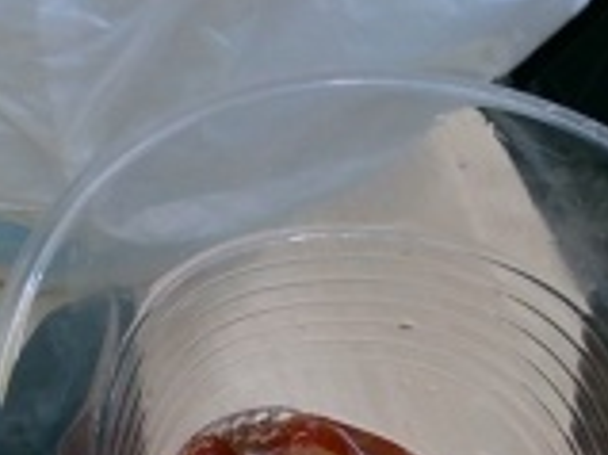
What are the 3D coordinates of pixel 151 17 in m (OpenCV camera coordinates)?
(-0.036, -0.049, 0.199)

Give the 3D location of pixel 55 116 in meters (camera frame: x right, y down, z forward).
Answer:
(-0.066, -0.029, 0.222)

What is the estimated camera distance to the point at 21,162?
0.24 meters

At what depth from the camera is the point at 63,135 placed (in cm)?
22.7

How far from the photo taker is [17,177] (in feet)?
0.80

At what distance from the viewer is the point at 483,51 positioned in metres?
0.23

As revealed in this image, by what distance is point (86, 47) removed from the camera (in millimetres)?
206

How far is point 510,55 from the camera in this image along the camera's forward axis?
0.24 metres

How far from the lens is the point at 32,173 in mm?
240

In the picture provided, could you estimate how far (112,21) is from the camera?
0.20m

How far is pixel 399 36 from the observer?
0.22m

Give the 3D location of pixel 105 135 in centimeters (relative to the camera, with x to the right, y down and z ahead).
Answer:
(-5.4, -2.5, 22.8)
